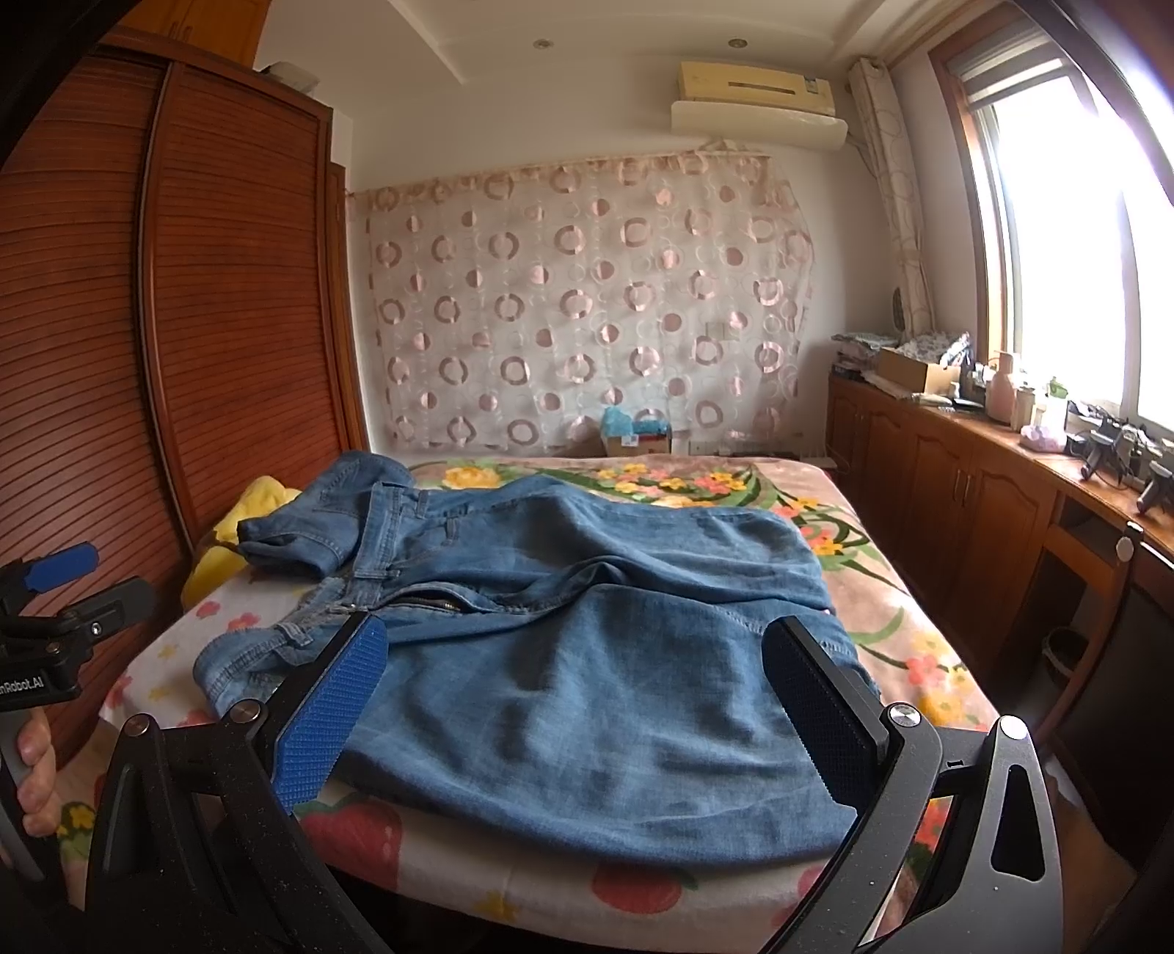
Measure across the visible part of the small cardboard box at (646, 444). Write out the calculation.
Actual size: about 30.1 cm
Edge pixels: (605, 446), (670, 443)
Apparent size = sqrt((670 - 605)^2 + (446 - 443)^2) = 65 px
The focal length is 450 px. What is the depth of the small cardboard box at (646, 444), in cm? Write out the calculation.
Depth = focal length * actual size / apparent size = 450 * 30.1 / 65 = 208.4 cm
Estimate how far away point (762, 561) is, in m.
0.450
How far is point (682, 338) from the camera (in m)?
2.094
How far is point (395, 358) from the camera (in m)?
2.265
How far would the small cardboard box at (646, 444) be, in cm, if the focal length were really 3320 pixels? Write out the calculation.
Depth = focal length * actual size / apparent size = 3320 * 30.1 / 65 = 1537.4 cm
